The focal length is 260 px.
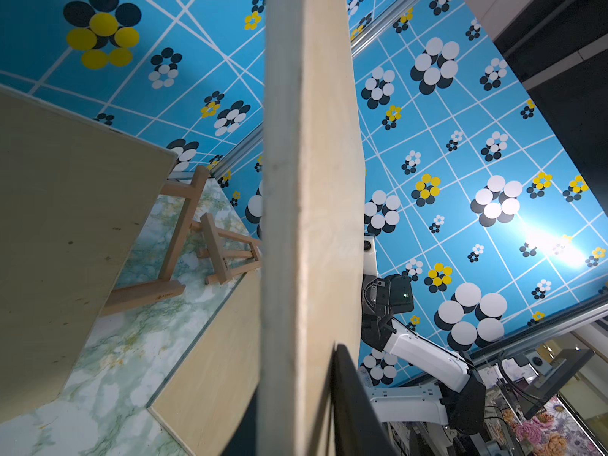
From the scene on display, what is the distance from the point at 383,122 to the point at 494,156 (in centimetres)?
32.8

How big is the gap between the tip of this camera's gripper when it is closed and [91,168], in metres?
0.22

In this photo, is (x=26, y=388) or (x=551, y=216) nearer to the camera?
(x=26, y=388)

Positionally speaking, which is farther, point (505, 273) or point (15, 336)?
point (505, 273)

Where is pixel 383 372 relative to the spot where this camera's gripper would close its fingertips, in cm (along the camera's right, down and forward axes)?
(29.4, 45.1, 87.0)

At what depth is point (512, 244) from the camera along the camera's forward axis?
77.5 centimetres

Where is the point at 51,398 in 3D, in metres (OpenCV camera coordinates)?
(-0.286, 0.179, 0.297)

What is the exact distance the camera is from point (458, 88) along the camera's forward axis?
2.371 ft

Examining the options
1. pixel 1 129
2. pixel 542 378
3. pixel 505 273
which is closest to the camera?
pixel 1 129

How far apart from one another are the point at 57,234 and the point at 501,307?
1.06 m

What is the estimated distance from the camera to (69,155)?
18.4cm

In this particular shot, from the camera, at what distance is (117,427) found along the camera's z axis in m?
0.37

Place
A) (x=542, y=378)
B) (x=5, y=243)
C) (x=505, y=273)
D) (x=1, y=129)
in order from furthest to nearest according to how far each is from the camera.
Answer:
(x=505, y=273) → (x=542, y=378) → (x=5, y=243) → (x=1, y=129)

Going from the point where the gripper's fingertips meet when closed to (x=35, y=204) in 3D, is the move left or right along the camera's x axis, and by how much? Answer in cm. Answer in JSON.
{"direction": "left", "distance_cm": 19.6}

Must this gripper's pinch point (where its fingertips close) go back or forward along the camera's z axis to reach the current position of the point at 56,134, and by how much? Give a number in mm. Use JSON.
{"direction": "forward", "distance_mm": 73}

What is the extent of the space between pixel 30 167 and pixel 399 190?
32.49 inches

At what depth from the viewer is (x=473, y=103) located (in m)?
0.72

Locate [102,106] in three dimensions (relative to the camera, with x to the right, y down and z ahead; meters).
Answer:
(-0.353, -0.198, 0.433)

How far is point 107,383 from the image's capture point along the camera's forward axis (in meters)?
0.39

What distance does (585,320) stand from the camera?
0.75m

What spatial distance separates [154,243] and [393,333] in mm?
566

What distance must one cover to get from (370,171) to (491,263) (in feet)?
1.50

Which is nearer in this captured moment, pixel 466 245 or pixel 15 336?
pixel 15 336

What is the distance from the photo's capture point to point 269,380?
0.05 meters

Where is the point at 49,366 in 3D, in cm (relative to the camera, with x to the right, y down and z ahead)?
(-26.6, 13.4, 27.3)

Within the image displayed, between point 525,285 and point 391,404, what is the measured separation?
1.798 feet

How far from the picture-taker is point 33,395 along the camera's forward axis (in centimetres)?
27.6
